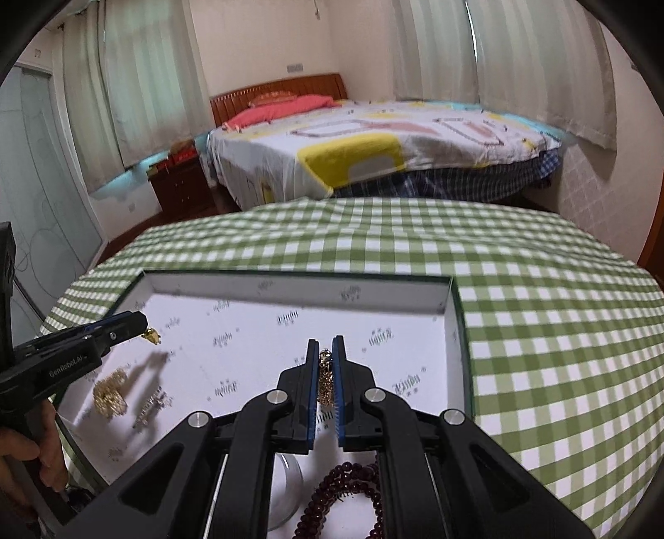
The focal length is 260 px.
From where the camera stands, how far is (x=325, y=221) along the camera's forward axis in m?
0.35

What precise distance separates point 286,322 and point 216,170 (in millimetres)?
2039

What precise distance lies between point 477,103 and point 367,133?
1.33 metres

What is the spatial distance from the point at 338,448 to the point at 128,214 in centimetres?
267.5

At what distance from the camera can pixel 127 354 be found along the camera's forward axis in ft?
0.66

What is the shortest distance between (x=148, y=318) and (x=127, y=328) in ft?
0.35

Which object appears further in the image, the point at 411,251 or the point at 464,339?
the point at 411,251

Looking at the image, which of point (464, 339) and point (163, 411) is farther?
point (163, 411)

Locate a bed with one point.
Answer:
(373, 154)

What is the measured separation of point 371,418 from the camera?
0.07 m

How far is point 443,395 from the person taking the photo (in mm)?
137

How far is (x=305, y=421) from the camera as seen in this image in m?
0.07

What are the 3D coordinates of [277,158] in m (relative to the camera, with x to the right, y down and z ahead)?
(-0.094, -0.256, 0.467)

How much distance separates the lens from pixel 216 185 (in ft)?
6.70

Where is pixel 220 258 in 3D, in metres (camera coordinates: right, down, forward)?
(-0.130, -0.032, 0.302)

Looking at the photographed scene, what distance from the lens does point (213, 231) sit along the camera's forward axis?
1.188 ft

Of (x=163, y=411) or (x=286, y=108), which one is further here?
(x=286, y=108)

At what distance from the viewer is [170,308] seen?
24.5cm
